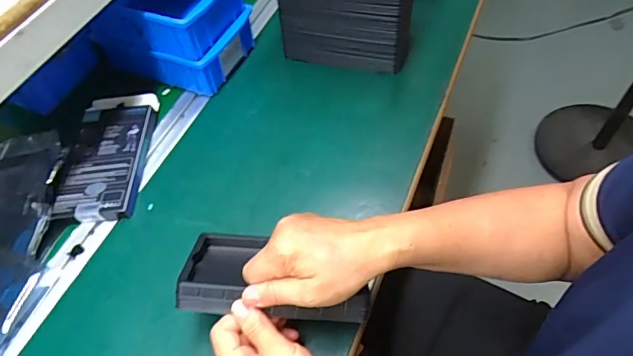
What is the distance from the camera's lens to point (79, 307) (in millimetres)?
454

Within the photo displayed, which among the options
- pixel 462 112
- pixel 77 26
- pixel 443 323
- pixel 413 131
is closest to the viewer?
pixel 77 26

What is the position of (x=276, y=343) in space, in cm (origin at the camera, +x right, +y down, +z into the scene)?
(-3.1, 12.6, 34.9)

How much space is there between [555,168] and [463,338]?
1.052 metres

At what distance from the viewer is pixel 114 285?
45.9cm

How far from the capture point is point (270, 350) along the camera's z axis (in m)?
0.345

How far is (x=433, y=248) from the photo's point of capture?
14.79 inches

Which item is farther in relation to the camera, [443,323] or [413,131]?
[413,131]

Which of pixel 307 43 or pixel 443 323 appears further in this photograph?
pixel 307 43

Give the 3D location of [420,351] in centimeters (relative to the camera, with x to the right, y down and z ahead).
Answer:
(11.9, 19.9, 53.4)

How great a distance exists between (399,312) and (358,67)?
0.321m

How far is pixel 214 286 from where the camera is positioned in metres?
0.374

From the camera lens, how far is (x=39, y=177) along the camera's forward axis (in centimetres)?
53.7

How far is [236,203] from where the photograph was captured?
1.727 feet

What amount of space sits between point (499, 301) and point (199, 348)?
327 mm

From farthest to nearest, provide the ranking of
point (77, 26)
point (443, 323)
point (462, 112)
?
point (462, 112)
point (443, 323)
point (77, 26)

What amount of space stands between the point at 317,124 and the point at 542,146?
3.498 ft

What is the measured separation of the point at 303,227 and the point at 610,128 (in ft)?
4.079

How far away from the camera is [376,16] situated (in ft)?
1.846

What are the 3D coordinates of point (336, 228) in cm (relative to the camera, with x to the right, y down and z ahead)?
(1.6, 4.1, 37.2)

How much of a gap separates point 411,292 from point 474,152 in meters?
0.953

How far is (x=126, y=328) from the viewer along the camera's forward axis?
0.433m

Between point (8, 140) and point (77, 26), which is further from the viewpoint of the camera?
point (8, 140)
